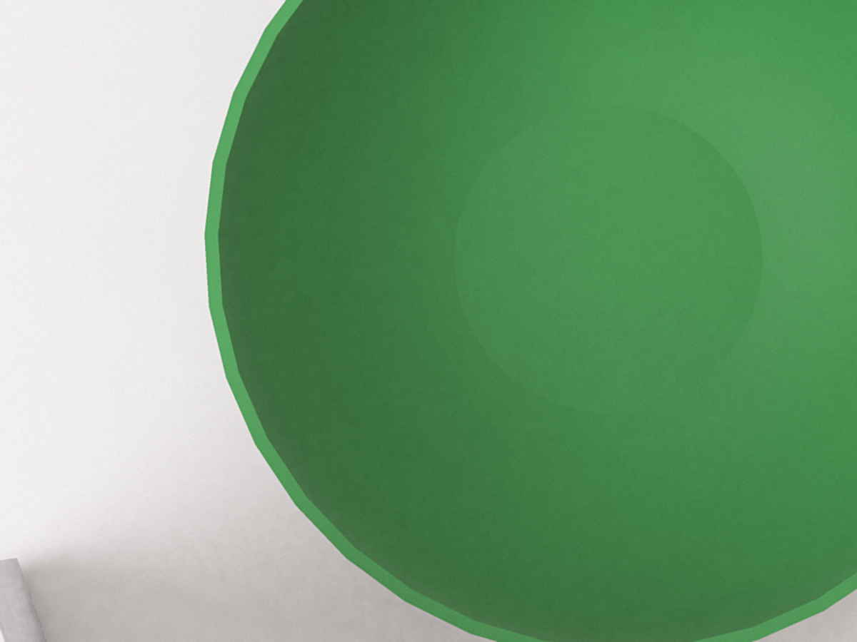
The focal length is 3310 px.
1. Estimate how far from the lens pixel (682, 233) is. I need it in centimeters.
77.9
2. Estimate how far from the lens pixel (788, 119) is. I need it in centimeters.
77.4
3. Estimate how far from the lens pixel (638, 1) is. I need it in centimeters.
77.0
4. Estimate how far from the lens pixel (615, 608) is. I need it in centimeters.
74.1
